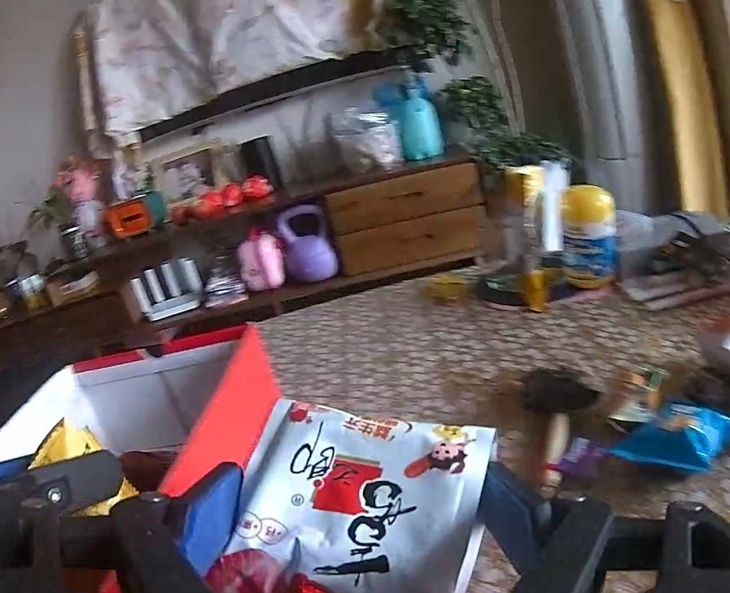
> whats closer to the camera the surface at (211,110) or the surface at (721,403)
the surface at (721,403)
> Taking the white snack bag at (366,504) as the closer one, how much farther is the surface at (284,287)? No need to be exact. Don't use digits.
one hundred seventy-three centimetres
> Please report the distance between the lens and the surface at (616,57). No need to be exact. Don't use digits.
one hundred forty centimetres
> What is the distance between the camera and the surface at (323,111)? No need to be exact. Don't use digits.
one hundred ninety-three centimetres
